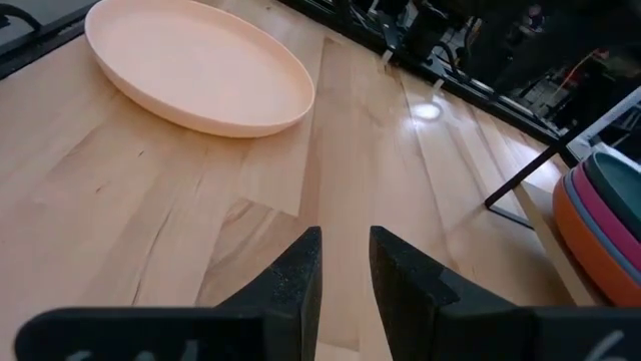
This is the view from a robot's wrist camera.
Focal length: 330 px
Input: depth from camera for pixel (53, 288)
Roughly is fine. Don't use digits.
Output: thirteen centimetres
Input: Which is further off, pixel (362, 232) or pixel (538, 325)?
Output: pixel (362, 232)
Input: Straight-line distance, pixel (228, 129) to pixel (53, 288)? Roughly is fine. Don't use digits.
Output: fourteen centimetres
